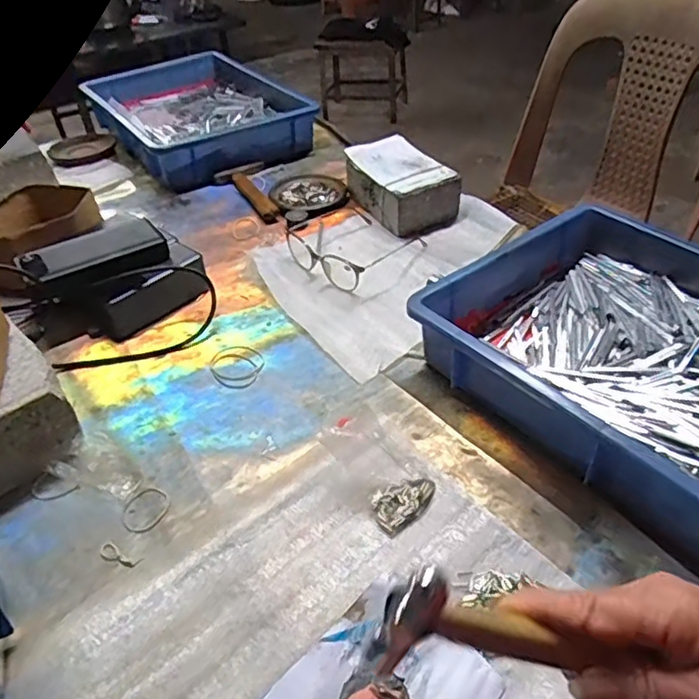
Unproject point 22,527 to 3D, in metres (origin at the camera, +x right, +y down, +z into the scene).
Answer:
(-0.262, 0.142, 0.485)

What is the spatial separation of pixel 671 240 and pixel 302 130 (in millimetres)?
571

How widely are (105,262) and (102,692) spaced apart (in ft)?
1.41

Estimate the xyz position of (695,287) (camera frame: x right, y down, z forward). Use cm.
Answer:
(35.0, -6.3, 61.4)

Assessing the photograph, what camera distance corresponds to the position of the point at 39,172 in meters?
0.91

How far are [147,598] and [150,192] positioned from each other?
671 mm

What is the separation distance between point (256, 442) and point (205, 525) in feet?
0.31

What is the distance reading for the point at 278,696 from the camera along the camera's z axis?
346 mm

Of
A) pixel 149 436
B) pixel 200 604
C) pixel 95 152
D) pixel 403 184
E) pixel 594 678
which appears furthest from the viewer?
pixel 95 152

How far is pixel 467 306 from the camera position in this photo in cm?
61.8

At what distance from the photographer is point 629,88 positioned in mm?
973

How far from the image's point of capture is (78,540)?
474 millimetres

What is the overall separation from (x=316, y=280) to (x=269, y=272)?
0.06 metres

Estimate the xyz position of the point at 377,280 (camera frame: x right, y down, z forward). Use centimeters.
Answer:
(3.2, -8.1, 70.7)

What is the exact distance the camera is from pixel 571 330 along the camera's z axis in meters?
0.61

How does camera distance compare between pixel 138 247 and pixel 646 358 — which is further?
pixel 138 247

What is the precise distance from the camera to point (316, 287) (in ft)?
2.34

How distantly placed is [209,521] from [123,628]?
99mm

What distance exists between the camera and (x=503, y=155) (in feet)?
6.64

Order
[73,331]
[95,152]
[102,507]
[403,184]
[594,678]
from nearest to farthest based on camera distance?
[594,678] → [102,507] → [73,331] → [403,184] → [95,152]

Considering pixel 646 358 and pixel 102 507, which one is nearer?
pixel 102 507

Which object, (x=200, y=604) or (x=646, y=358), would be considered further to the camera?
(x=646, y=358)

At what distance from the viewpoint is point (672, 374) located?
21.13 inches
